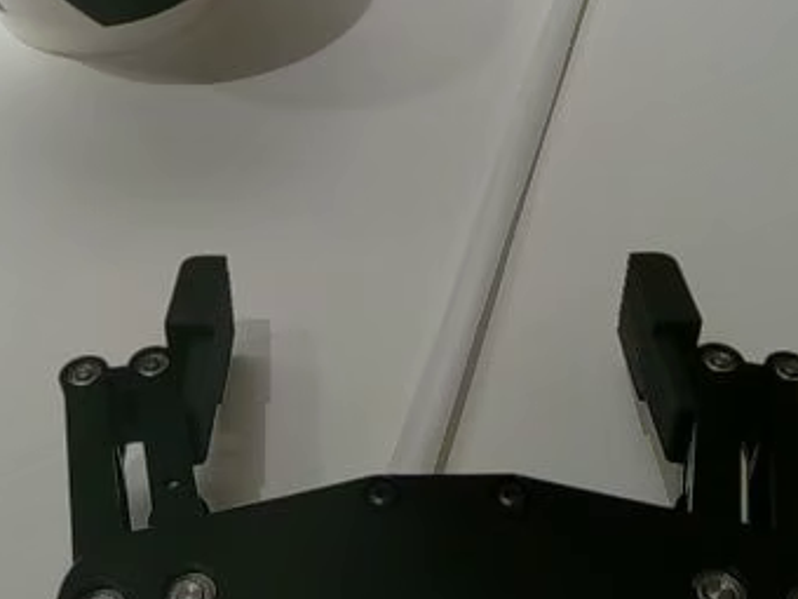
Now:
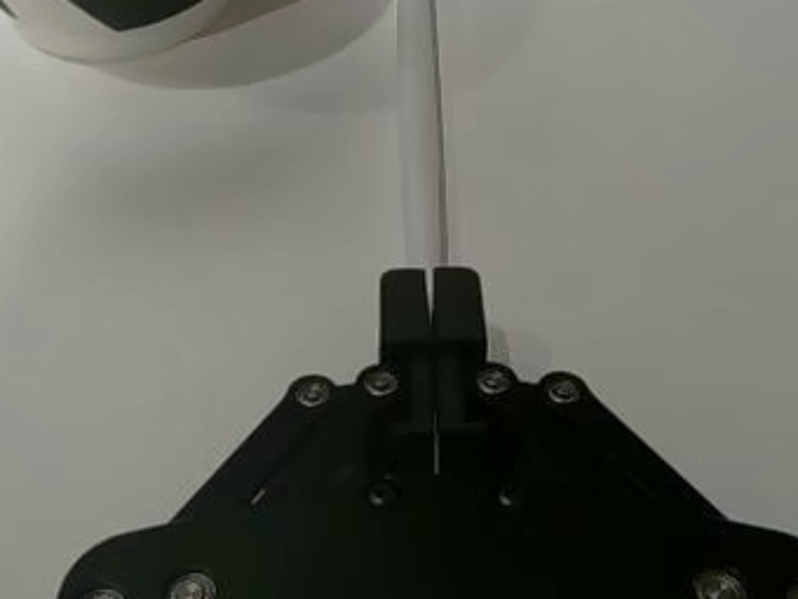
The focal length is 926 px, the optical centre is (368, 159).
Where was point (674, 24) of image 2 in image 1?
[640, 34]
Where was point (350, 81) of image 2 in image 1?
[330, 80]
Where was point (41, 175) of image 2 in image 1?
[26, 164]
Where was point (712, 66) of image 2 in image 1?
[675, 75]
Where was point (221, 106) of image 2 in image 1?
[204, 102]
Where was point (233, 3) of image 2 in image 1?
[216, 3]
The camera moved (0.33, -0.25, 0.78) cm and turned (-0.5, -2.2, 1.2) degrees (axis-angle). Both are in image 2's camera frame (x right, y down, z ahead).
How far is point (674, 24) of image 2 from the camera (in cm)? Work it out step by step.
Same point in image 1: (640, 34)
Lens distortion: small
Without the rotation = (640, 34) rotated by (0.5, 2.2, -1.2) degrees = (677, 18)
Shift in y = 18 - 24 = -6 px, too small to triangulate
Depth ~ 23.6 cm
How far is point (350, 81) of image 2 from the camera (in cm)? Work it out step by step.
Same point in image 1: (330, 80)
Lens distortion: small
Without the rotation = (330, 80) rotated by (0.5, 2.2, -1.2) degrees = (364, 72)
Shift in x = 364 - 350 = 14 px
Pixels from centre = 364 - 368 = -4 px
Depth = (focal length * move right - pixels from centre * move ahead) / shift = (926 * 0.33 - (-4) * 0.78) / 14 = (305.58 - (-3.12)) / 14 = 308.7 / 14 = 22.1 cm
